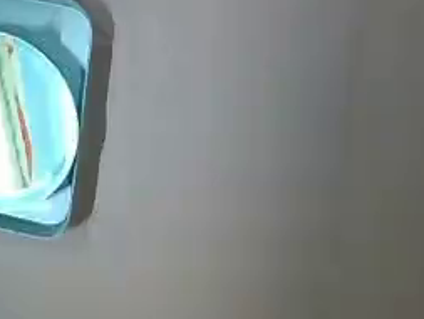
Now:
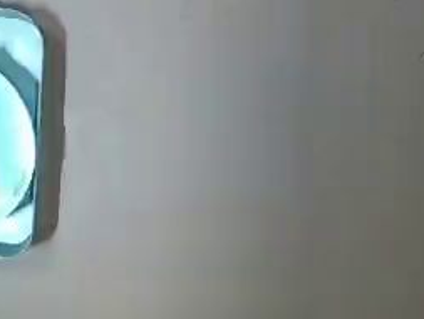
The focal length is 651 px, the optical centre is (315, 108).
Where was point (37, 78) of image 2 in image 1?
[84, 65]
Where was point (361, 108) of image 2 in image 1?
[399, 115]
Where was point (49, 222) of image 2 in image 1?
[86, 205]
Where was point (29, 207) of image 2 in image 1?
[68, 190]
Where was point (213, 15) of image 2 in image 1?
[261, 16]
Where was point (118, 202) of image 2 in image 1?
[155, 190]
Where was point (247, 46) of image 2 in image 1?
[292, 47]
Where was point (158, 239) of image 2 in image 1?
[192, 229]
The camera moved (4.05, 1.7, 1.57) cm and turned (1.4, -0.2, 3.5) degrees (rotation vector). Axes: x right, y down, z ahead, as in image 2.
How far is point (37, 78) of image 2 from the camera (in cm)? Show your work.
In image 1: (84, 65)
Lens distortion: small
Without the rotation = (84, 65) rotated by (-1.4, 0.2, -3.5) degrees = (85, 95)
Shift in x = 85 − 37 = 48 px
Pixels from centre = 85 − 315 = -230 px
Depth = (focal length × move right − pixels from centre × move ahead) ÷ shift = (651 × 4.05 − (-230) × 1.57) ÷ 48 = (2636.55 − (-361.1)) ÷ 48 = 2997.65 ÷ 48 = 62.5 cm
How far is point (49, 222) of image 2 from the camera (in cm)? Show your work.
In image 1: (86, 205)
Lens distortion: small
Without the rotation = (86, 205) rotated by (-1.4, 0.2, -3.5) degrees = (94, 235)
Shift in x = 94 − 49 = 45 px
Pixels from centre = 94 − 315 = -221 px
Depth = (focal length × move right − pixels from centre × move ahead) ÷ shift = (651 × 4.05 − (-221) × 1.57) ÷ 45 = (2636.55 − (-346.97)) ÷ 45 = 2983.52 ÷ 45 = 66.3 cm
